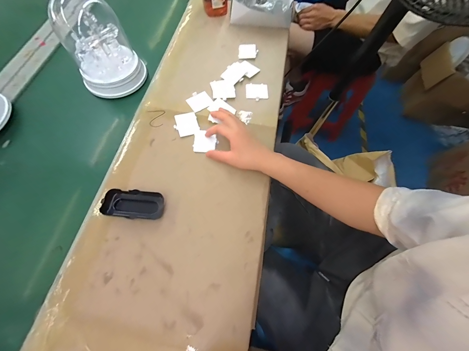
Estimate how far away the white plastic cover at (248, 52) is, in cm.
58.7
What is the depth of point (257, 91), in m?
0.529
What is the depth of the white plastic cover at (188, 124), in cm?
47.0
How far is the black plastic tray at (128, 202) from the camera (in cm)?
38.0
